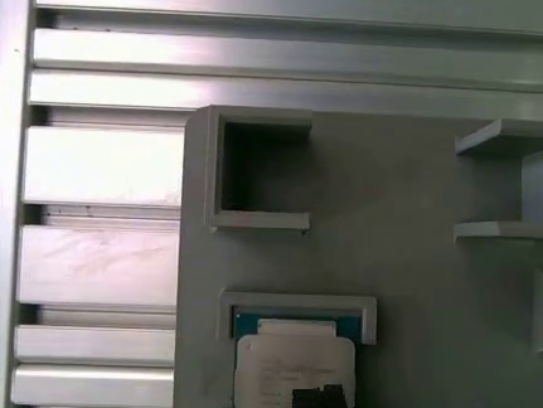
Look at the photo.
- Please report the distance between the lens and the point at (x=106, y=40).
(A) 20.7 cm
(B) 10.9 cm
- (A)
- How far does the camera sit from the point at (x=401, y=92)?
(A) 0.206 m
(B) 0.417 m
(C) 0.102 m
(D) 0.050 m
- (A)
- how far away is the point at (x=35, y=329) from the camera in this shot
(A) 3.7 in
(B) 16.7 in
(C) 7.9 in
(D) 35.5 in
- (C)
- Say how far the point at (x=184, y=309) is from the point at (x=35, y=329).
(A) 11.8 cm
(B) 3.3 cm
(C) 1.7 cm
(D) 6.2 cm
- (D)
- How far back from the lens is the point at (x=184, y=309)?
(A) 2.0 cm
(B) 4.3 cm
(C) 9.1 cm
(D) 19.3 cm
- (D)
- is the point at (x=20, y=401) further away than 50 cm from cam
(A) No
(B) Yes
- (A)
